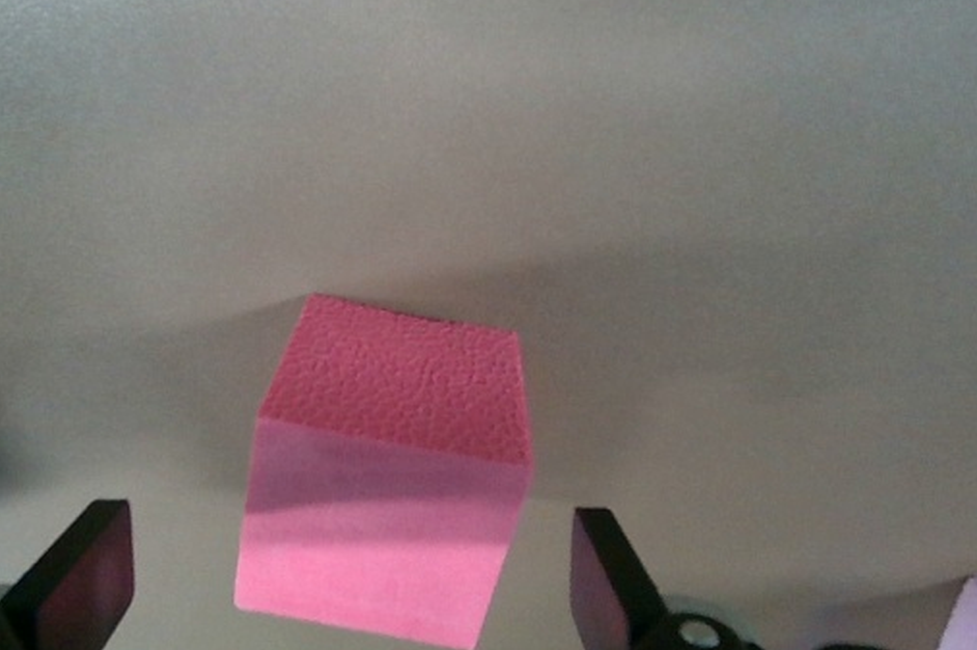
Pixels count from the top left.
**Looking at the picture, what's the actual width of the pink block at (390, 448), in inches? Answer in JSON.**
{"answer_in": 2.4}

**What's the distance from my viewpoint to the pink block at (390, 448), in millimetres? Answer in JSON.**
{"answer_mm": 160}

